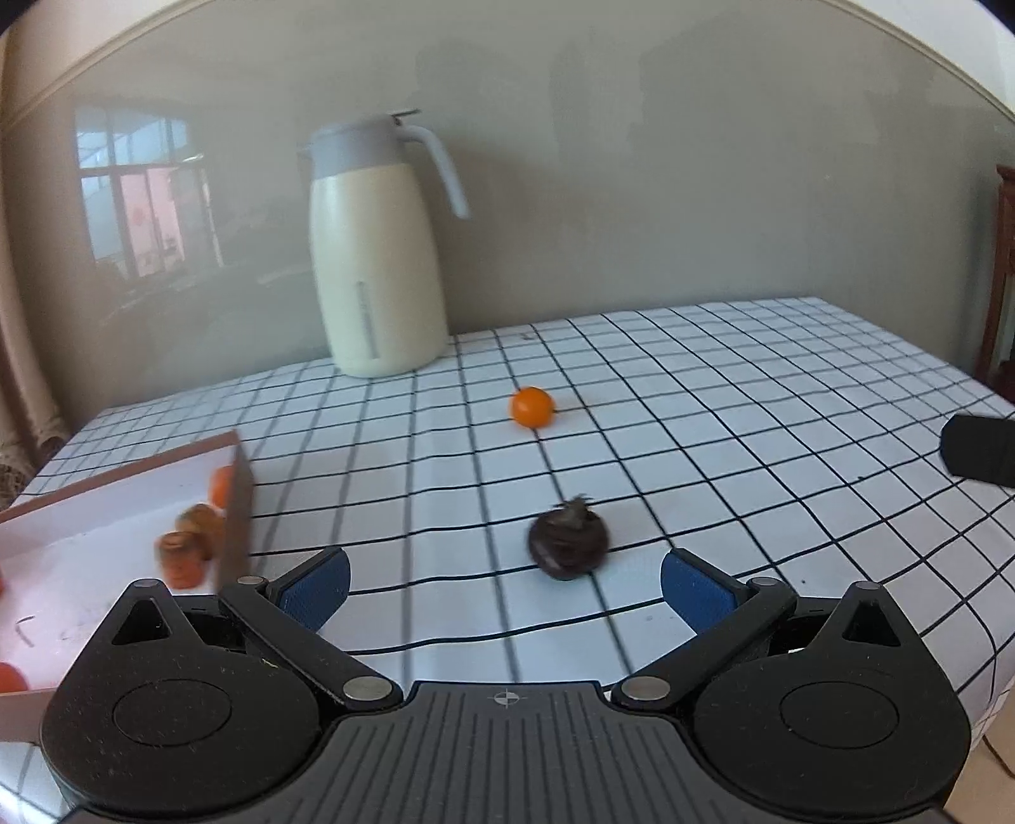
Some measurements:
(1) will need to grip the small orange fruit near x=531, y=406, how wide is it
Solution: 0.036 metres.
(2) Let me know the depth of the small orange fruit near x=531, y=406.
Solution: 0.348 metres.
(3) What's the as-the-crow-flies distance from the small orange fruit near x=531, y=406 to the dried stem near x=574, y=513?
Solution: 0.133 metres.
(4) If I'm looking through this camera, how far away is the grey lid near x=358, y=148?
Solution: 0.371 metres.
